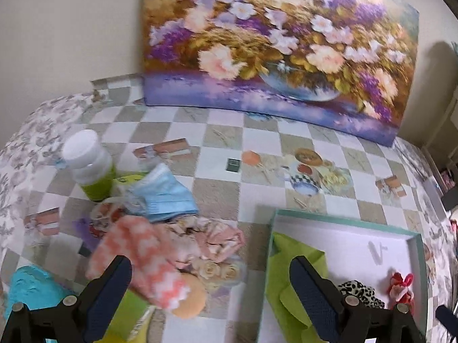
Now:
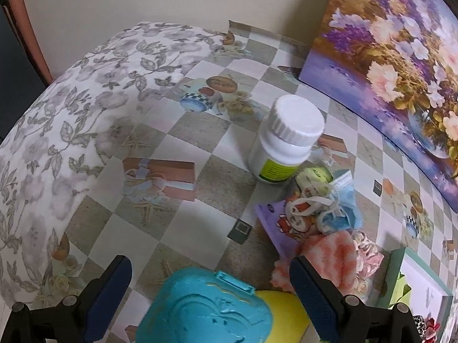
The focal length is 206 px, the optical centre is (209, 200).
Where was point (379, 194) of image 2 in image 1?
[237, 170]
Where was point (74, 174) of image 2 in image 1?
[1, 236]
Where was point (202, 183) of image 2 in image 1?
[62, 220]
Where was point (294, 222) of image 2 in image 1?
[101, 226]
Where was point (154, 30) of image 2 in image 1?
[49, 108]
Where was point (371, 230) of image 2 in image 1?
[227, 209]
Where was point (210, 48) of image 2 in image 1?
[82, 110]
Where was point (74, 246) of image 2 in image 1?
[4, 284]
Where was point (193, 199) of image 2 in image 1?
[58, 233]
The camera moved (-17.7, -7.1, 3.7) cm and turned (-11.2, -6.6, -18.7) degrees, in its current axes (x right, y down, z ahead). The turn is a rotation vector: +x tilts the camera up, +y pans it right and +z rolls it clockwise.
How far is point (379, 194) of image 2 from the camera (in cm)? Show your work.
Same point in image 1: (237, 170)
Lens distortion: too large to triangulate
Depth: about 24.7 cm
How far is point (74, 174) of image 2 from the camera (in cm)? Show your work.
Same point in image 1: (1, 236)
Lens distortion: too large to triangulate
Depth: about 24.1 cm
